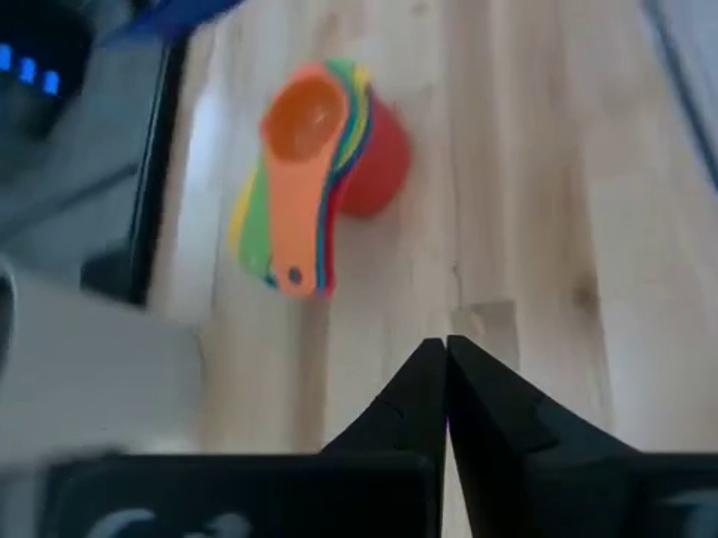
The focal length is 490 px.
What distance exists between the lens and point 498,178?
0.939 ft

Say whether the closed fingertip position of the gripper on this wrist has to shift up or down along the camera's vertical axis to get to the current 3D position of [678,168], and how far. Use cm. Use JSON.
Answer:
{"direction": "up", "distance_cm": 7.0}

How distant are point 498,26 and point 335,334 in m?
0.232

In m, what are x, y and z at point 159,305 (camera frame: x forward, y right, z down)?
(0.464, -0.184, 0.034)

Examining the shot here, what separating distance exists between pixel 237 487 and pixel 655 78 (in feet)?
0.958

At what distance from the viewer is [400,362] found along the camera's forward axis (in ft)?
0.961

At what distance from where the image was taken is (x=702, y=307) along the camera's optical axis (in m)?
0.206

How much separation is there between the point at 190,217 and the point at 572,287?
0.356m

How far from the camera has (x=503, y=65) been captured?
0.305 meters

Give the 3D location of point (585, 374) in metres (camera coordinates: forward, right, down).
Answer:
(0.228, 0.111, 0.052)

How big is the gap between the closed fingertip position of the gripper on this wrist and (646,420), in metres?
0.157

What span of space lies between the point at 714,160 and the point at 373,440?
24.2cm

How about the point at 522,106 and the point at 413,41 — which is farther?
the point at 413,41

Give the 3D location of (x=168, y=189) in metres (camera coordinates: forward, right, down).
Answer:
(0.508, -0.192, -0.081)

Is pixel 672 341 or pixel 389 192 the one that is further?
pixel 389 192

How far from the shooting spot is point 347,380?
1.028 ft

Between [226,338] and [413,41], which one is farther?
[226,338]

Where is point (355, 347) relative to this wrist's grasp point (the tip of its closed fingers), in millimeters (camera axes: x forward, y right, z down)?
(208, -21, 31)

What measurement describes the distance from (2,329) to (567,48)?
0.413 m

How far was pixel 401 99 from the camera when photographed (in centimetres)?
35.0

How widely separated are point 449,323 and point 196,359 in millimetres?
223

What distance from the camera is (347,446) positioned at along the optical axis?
61 millimetres

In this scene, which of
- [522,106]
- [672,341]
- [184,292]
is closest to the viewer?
[672,341]

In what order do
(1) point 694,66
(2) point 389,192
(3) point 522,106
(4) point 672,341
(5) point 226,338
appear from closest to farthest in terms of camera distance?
(4) point 672,341 → (1) point 694,66 → (3) point 522,106 → (2) point 389,192 → (5) point 226,338

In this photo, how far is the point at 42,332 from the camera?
30.2cm

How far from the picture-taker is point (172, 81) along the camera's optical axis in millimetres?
557

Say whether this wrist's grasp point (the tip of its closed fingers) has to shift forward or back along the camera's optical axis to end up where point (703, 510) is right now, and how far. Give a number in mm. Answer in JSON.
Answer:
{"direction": "back", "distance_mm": 74}
